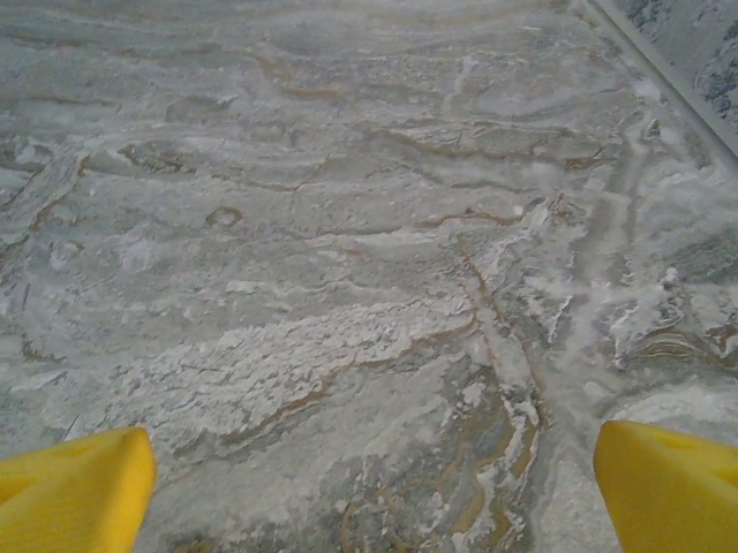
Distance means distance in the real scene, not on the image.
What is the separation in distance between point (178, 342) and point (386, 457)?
0.081 meters

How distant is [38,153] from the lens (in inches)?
8.16

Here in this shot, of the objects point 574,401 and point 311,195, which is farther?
point 311,195

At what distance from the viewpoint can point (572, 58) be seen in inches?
10.33

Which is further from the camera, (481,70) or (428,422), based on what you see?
(481,70)

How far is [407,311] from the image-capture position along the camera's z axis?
0.164 metres

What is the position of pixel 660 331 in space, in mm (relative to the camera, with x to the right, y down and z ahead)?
(105, 20, 162)

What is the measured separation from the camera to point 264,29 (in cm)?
27.4

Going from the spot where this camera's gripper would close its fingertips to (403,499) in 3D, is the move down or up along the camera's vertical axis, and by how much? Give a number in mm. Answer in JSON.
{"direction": "down", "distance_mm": 29}

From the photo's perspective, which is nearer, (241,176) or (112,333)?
(112,333)

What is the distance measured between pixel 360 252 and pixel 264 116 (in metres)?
0.098

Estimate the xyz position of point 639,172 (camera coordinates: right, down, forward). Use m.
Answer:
(0.126, -0.049, 0.209)

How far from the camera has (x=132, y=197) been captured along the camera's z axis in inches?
7.61

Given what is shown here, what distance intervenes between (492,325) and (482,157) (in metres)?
0.090

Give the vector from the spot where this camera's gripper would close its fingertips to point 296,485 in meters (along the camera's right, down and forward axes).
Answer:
(-0.023, 0.026, 0.037)

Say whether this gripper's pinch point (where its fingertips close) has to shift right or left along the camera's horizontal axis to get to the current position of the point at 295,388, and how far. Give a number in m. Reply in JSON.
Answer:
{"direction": "left", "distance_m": 0.026}

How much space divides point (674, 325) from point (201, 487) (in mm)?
169

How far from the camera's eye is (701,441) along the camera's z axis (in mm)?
79

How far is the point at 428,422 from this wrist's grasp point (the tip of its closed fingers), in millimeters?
53

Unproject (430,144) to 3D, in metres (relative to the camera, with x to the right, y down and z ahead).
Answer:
(0.029, -0.064, 0.216)

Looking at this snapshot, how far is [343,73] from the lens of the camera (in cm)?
24.8

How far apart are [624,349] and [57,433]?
189 mm

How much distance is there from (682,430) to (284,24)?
0.289 meters

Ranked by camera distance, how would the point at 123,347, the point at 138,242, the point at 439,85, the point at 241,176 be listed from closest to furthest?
the point at 123,347 < the point at 138,242 < the point at 241,176 < the point at 439,85

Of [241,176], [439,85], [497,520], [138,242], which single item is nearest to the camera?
[497,520]

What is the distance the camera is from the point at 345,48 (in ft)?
0.860

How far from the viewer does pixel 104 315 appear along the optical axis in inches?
6.33
